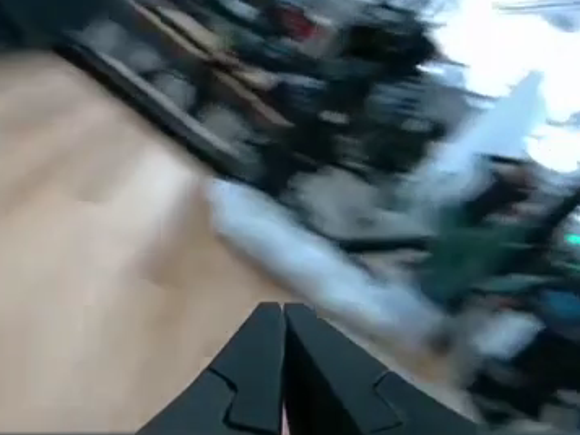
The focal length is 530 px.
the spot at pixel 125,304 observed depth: 0.376m.
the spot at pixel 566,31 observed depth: 3.553m.
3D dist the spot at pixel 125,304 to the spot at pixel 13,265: 0.084m.
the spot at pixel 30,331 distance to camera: 0.290m.
